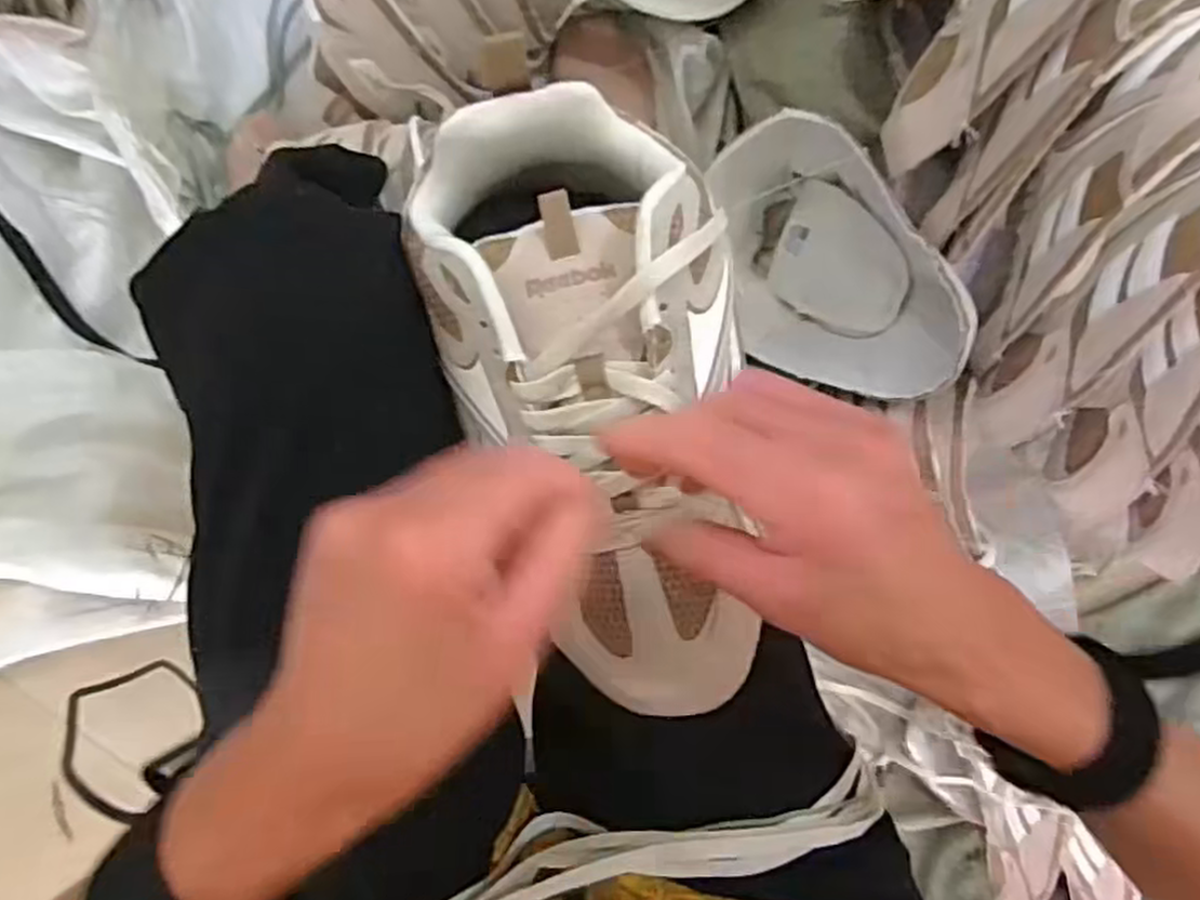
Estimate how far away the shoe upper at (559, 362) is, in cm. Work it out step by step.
Endpoints: (522, 90), (718, 708)
True size ≈ 26.0 cm
Size in pixels = sqrt((718 - 522)^2 + (708 - 90)^2) = 648 px
Focal length ≈ 790 px
Distance = focal length * true size / size in pixels = 790 * 26.0 / 648 = 31.7 cm
